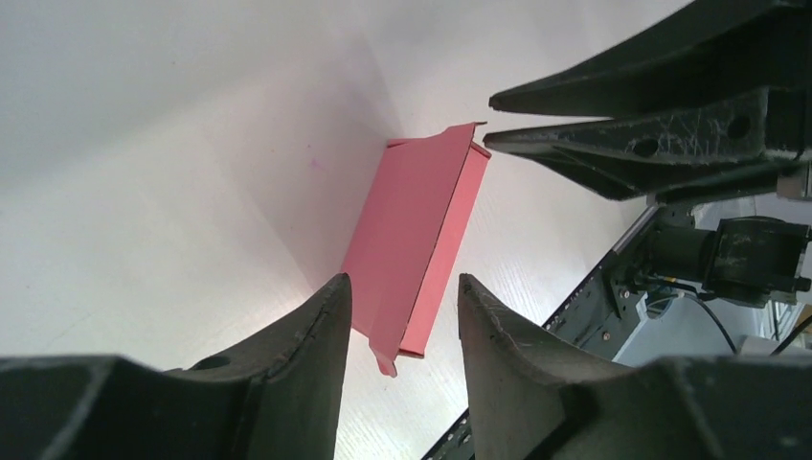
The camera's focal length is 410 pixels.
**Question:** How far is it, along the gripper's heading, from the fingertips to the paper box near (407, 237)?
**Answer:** approx. 6.2 centimetres

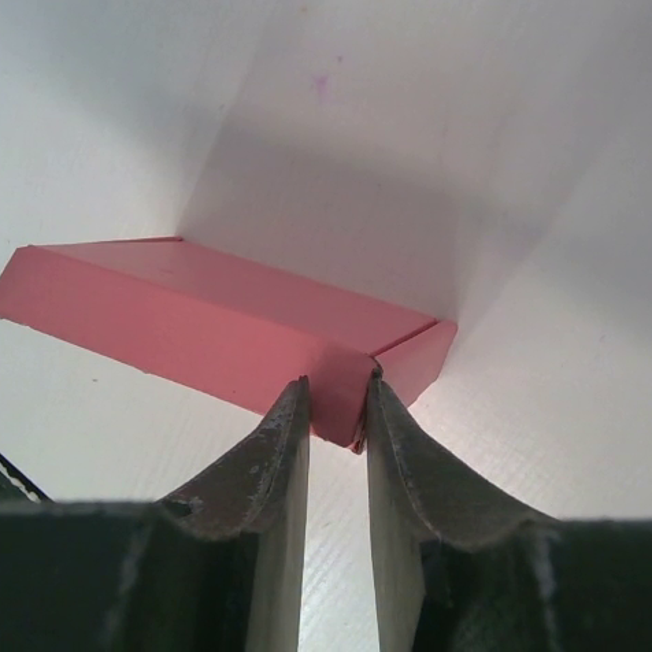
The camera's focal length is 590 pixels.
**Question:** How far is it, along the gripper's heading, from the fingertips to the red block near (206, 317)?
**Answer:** approx. 2.3 centimetres

